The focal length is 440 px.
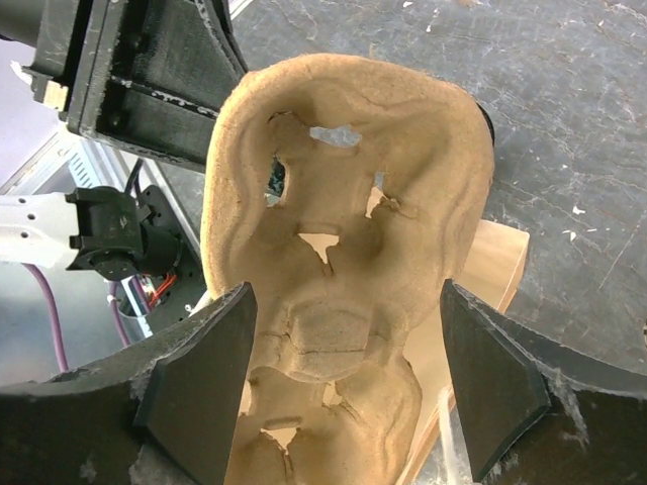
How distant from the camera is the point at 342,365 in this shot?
0.176 metres

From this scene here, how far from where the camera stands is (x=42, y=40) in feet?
0.517

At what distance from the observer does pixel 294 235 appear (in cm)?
17.2

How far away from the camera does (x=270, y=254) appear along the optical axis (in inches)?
6.51

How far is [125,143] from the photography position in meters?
0.172

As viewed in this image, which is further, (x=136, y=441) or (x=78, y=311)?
(x=78, y=311)

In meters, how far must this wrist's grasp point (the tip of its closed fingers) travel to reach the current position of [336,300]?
0.025

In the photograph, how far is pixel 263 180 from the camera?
0.146 meters

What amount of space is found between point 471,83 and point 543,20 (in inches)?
3.85

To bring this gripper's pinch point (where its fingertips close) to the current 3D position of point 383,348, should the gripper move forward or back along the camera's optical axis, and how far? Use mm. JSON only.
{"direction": "forward", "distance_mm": 39}

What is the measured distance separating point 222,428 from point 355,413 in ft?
0.375

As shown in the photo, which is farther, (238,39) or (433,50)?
(238,39)

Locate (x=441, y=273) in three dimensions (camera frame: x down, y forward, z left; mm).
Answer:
(13, 176, -48)

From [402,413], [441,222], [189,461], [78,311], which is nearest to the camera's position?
[189,461]

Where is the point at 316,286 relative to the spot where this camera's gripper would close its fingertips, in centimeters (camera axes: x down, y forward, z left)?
(0.0, 2.3, 1.1)

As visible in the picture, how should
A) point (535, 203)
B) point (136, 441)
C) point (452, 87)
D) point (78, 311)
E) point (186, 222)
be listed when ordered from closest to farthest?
point (136, 441) < point (452, 87) < point (535, 203) < point (186, 222) < point (78, 311)

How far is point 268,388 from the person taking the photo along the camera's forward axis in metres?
0.197

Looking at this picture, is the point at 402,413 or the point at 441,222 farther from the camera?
the point at 402,413

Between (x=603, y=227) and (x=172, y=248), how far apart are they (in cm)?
47.6

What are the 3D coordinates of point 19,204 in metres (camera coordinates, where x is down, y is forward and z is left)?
(-0.035, 0.414, 0.276)

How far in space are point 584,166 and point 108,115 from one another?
411 mm

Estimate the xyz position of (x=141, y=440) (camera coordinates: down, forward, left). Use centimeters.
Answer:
(3.1, 7.0, 2.9)

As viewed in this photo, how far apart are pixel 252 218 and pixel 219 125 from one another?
0.107 ft

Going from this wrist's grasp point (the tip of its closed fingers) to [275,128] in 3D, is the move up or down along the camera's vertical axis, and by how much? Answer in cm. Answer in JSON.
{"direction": "up", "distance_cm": 5.4}

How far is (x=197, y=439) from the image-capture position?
9.4 cm

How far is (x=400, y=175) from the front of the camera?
18.1 centimetres

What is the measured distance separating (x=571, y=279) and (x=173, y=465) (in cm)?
40.7
